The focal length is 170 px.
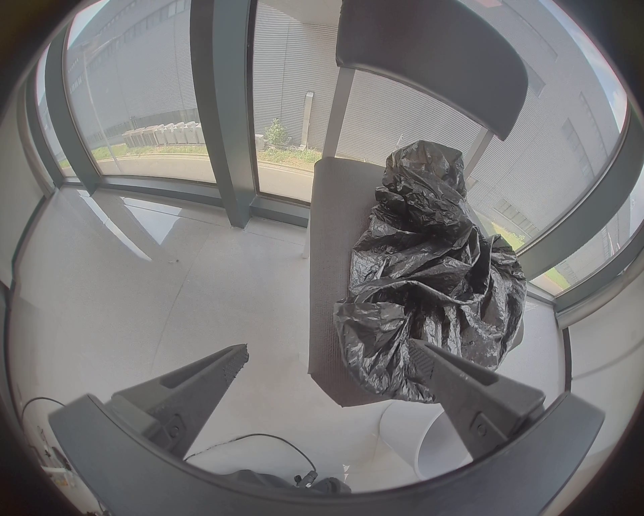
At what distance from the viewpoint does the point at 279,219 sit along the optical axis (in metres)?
0.74

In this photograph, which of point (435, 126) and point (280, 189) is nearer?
point (435, 126)

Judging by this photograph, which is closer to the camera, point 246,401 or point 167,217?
point 246,401

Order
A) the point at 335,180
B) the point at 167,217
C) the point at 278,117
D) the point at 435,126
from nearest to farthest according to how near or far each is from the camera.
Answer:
the point at 335,180, the point at 435,126, the point at 278,117, the point at 167,217

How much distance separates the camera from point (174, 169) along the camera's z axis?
2.209ft

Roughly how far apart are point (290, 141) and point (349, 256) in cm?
53.7

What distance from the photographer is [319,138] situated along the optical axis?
508 millimetres

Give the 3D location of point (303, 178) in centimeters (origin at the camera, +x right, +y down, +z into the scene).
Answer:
(-7.2, -31.9, 65.1)

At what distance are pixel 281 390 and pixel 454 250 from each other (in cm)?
57.0

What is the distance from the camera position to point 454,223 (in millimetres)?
159

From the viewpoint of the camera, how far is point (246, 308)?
21.97 inches

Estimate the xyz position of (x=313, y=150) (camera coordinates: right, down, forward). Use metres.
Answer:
(-0.026, -0.379, 0.544)

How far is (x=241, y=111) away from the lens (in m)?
0.37

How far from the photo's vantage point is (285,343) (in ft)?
1.72

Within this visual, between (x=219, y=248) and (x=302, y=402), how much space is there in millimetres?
639

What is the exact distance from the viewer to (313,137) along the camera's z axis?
50.5 centimetres

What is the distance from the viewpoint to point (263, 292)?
0.60 metres

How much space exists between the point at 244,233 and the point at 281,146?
381 mm

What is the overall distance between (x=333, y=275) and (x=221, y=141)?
0.47 metres

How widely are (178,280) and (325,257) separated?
66.5 centimetres

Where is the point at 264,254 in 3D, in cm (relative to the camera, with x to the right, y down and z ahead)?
(-22.7, -1.7, 67.3)

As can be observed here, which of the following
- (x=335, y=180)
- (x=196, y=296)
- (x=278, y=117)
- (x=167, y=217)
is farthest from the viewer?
(x=167, y=217)
